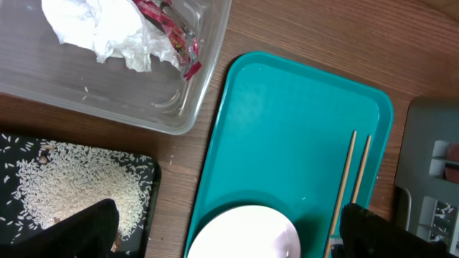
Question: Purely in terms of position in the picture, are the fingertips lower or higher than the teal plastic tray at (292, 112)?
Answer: Lower.

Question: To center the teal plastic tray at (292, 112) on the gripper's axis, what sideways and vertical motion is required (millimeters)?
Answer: 100mm to the right, 67mm down.

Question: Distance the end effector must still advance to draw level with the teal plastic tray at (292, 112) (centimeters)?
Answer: Approx. 27.9cm.

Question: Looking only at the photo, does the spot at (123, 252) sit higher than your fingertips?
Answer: No.

